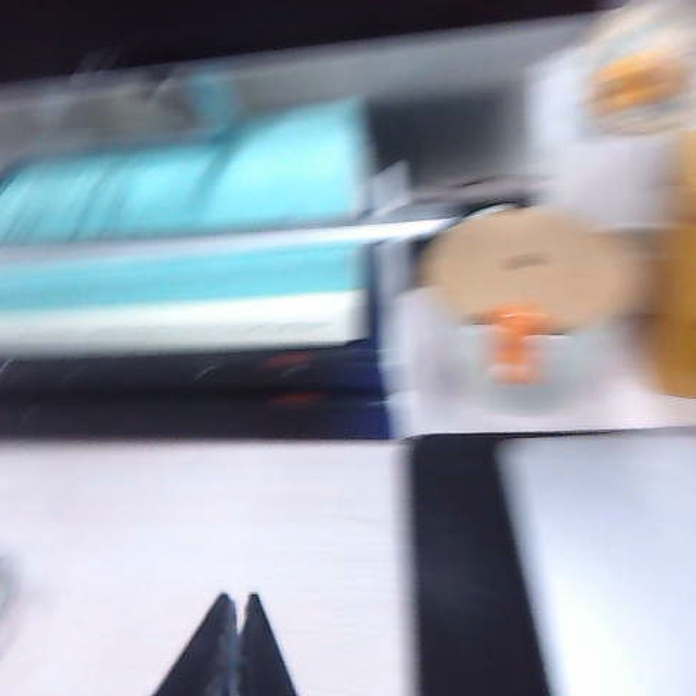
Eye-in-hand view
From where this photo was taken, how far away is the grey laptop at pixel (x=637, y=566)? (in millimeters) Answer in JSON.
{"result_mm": 277}

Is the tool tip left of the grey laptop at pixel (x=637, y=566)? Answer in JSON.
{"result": true}

